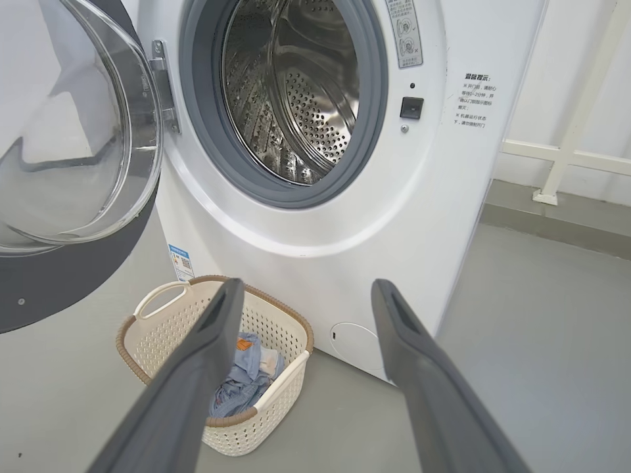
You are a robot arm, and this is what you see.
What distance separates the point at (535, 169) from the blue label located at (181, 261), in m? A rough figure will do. 1.12m
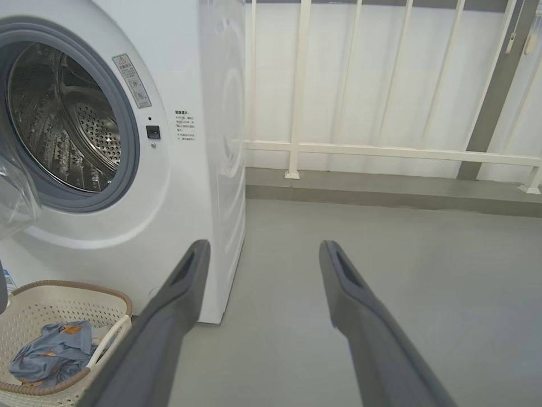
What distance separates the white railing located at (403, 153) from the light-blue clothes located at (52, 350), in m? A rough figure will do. 1.35m
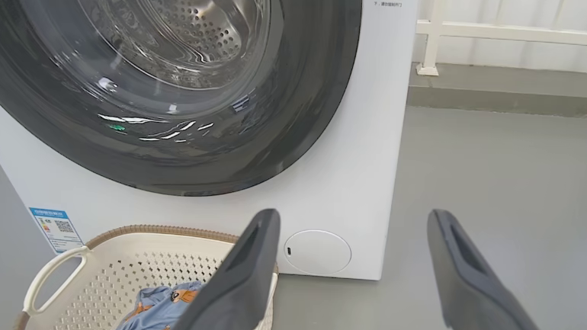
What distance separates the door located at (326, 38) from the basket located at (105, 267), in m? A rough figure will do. 0.46m
